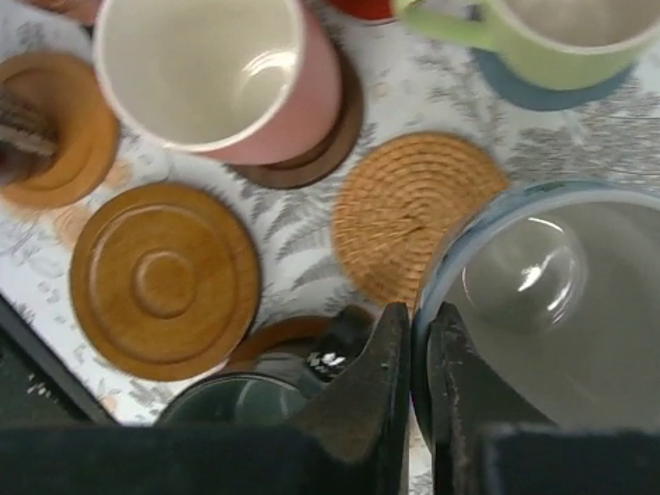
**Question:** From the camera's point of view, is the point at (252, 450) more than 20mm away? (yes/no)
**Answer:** yes

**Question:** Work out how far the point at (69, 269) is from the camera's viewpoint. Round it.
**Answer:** approx. 38cm

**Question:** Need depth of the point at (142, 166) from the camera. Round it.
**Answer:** approx. 36cm

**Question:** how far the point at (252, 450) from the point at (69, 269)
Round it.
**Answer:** approx. 37cm

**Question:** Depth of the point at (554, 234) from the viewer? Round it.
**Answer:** approx. 18cm

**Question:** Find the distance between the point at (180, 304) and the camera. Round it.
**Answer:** approx. 35cm

